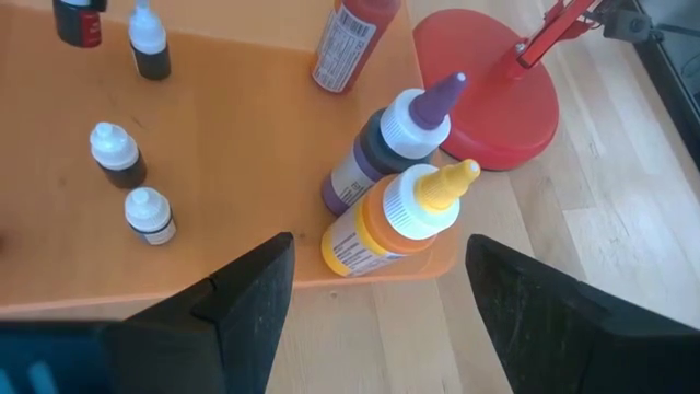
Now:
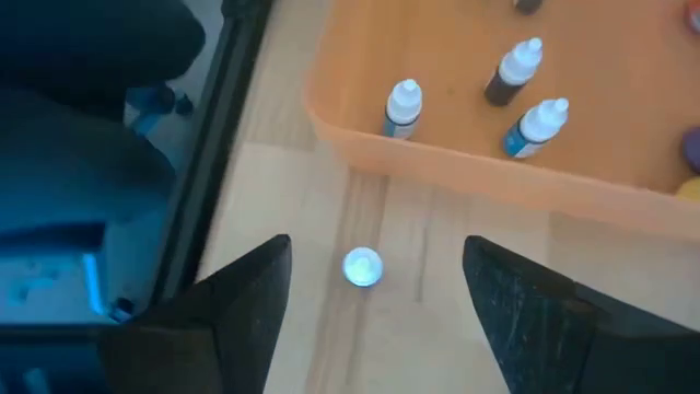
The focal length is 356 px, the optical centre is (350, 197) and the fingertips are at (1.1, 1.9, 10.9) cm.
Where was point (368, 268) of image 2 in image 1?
out of view
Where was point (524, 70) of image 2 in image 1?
[111, 155]
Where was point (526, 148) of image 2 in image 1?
[150, 237]
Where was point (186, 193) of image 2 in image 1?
out of view
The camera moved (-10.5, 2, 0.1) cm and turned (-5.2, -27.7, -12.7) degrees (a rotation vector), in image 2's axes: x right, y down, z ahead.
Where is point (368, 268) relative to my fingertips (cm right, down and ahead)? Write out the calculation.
In image 1: out of view, so can't triangulate
Depth ≈ 15.9 cm
Right of the camera = (x - centre x) · depth / focal length = (368 - 350) · 15.9 / 356 = 0.8 cm
Down from the camera = (y - centre y) · depth / focal length = (268 - 197) · 15.9 / 356 = 3.2 cm
Offset = (right, down, depth) - fingertips = (0.8, 3.2, 15.9) - (1.1, 1.9, 10.9) = (-0.3, 1.3, 5.0) cm
Would closing now pinch that exact spot? no
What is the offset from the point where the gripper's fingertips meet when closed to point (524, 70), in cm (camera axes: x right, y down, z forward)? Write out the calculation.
In image 1: (111, 155)
Lens distortion: small
Without the rotation = (111, 155) rotated by (5.2, 27.7, 12.7) degrees = (324, 104)
Disparity in x = 324 - 524 = -200 px
Pixels from centre = 324 - 350 = -26 px
Depth = (focal length · move right - pixels from centre · move ahead) / disparity = (356 · (-10.5) - (-26) · 0.1) / (-200) = (-3738 - (-2.6)) / (-200) = -3735.4 / (-200) = 18.7 cm
Right of the camera ≈ 9.3 cm
Down from the camera ≈ -6.7 cm
Offset = (right, down, depth) - fingertips = (9.3, -6.7, 18.7) - (1.1, 1.9, 10.9) = (8.2, -8.6, 7.8) cm
Would closing now pinch that exact spot? no
